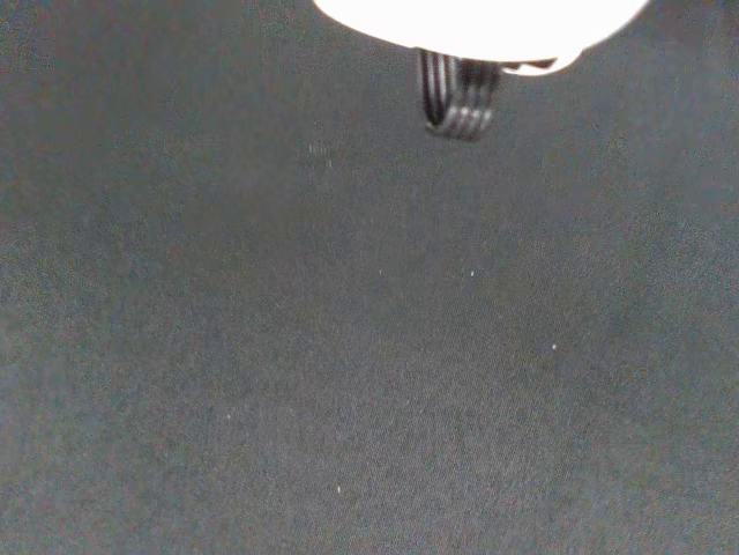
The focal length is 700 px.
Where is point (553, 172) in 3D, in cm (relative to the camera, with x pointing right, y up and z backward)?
(6.0, 3.5, -23.5)

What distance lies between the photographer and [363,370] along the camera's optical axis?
237mm

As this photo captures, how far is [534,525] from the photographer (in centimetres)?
23.8

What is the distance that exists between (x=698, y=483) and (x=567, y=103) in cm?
13.4

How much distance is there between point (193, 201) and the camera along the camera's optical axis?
0.236 metres

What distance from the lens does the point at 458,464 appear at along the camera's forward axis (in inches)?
9.35

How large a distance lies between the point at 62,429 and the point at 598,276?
18.6cm

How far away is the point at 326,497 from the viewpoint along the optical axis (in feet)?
0.781

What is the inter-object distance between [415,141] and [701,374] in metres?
0.122

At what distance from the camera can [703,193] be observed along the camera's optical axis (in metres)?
0.235

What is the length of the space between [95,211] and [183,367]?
0.060 metres

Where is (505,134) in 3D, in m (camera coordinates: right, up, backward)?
(0.044, 0.048, -0.235)

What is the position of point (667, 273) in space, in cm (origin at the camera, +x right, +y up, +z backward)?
(9.8, 0.2, -23.6)

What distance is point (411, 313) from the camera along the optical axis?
9.31 inches

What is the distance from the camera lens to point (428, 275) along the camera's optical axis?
23.6 cm

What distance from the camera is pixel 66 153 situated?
9.29 inches

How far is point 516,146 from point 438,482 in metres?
0.116

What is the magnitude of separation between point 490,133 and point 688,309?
8.8 centimetres
